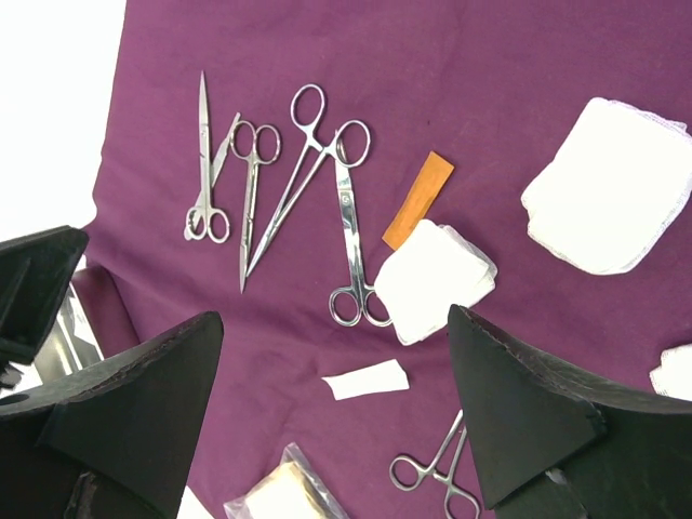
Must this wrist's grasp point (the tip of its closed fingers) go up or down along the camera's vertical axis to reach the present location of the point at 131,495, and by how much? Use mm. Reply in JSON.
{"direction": "down", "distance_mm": 29}

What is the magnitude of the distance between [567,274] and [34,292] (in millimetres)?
292

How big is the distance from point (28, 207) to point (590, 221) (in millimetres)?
591

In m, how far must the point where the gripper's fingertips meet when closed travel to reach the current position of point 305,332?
0.182

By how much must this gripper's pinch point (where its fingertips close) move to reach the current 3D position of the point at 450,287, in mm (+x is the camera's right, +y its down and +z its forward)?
(64, -6, 98)

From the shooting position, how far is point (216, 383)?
0.393 m

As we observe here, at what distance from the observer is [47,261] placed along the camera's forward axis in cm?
23.8

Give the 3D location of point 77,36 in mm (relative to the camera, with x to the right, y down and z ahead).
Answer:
(-258, -217, 403)

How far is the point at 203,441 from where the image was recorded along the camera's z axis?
41.8 cm

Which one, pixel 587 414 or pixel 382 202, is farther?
pixel 382 202

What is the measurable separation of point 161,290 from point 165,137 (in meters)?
0.142

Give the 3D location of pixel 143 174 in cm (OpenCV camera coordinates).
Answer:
(-18.8, -8.2, 39.0)

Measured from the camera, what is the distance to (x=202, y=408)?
128mm

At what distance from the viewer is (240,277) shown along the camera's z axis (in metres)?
0.351

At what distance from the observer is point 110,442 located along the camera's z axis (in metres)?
0.080

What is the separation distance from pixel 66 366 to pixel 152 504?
0.520 metres

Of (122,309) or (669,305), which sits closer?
(669,305)

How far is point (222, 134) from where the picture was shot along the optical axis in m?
0.332

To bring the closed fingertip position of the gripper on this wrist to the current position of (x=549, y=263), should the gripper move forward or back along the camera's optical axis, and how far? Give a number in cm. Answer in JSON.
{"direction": "forward", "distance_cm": 8.1}

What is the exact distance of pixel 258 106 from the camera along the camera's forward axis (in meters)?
0.309

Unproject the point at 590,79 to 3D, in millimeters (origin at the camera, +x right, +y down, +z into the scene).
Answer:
(118, -89, 204)

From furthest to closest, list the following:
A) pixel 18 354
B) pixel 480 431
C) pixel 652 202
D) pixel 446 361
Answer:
pixel 446 361 → pixel 18 354 → pixel 652 202 → pixel 480 431

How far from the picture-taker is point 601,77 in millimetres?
202

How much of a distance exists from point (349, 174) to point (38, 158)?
40.9cm

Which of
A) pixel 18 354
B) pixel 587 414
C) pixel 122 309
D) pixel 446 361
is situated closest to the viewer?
pixel 587 414

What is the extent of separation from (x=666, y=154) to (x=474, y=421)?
0.152m
